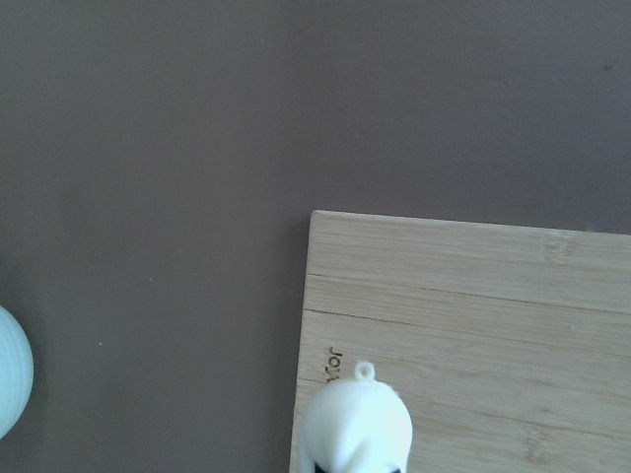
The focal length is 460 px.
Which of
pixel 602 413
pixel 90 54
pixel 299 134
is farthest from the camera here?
pixel 90 54

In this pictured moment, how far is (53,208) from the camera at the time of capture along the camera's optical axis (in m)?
0.364

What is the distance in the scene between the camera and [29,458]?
0.375m

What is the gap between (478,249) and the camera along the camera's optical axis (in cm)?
26.7

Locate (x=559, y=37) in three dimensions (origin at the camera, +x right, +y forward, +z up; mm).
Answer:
(142, 267, 116)

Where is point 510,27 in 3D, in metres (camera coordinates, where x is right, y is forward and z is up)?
(0.116, 0.274, 0.125)

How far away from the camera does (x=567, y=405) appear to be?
9.99 inches

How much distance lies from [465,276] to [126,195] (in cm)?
25.0

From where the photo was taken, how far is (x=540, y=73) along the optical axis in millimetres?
270

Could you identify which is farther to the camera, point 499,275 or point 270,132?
point 270,132

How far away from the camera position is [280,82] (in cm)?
31.3

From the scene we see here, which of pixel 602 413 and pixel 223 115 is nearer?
pixel 602 413

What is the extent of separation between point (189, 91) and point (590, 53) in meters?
0.259

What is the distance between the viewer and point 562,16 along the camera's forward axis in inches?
10.47

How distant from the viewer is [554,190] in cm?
26.8

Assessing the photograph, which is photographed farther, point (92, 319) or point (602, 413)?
point (92, 319)

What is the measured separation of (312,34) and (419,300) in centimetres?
18.9

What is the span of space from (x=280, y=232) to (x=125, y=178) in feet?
0.428

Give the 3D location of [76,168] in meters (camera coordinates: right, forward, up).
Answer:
(-0.189, 0.357, 0.053)

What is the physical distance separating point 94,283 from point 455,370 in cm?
27.2

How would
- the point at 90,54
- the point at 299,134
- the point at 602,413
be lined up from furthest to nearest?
the point at 90,54
the point at 299,134
the point at 602,413

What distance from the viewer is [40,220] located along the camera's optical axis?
36.7 centimetres

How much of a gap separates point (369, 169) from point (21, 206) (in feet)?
0.941
